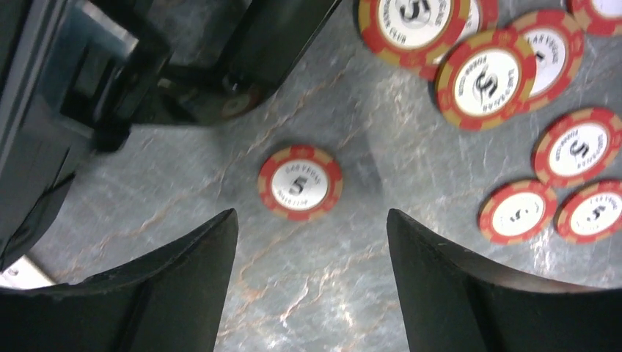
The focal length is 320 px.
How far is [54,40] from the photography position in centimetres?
6.6

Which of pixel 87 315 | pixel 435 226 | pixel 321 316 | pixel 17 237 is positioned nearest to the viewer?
pixel 87 315

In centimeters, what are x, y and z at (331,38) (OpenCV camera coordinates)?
(0.6, -5.3, 12.2)

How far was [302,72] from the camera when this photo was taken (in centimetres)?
12.7

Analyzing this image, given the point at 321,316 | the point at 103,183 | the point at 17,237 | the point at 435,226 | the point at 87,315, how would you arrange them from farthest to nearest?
the point at 321,316 → the point at 435,226 → the point at 103,183 → the point at 17,237 → the point at 87,315

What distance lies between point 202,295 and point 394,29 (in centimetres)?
11.3

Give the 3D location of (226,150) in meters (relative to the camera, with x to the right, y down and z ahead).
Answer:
(-0.040, -0.012, 0.142)

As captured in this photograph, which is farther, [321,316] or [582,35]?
[321,316]

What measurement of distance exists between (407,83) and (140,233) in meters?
0.148

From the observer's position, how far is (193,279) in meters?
0.093

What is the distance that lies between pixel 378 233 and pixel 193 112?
11.2 centimetres

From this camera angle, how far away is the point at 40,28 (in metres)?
0.064

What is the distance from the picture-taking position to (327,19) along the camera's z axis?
10.9 centimetres

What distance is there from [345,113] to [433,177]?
5.5 cm

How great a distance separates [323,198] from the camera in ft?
0.510

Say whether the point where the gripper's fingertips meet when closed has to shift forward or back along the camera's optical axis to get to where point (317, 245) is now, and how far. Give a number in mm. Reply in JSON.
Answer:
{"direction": "forward", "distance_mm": 21}

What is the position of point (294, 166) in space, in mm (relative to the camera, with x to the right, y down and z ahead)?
(-10, -5, 147)

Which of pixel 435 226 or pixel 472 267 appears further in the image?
pixel 435 226

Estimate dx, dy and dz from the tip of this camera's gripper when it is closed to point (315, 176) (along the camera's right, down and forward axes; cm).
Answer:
(0.1, -1.9, 0.1)

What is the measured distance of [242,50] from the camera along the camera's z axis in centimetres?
9.9

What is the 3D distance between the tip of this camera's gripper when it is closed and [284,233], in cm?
2.5

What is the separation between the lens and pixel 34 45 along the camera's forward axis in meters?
0.065

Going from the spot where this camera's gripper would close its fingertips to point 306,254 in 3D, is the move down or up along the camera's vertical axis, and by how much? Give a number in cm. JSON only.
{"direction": "down", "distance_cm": 2.4}

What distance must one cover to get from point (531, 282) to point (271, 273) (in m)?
0.136

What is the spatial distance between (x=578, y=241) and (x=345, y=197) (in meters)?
0.137

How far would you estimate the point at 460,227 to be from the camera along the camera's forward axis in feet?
0.556
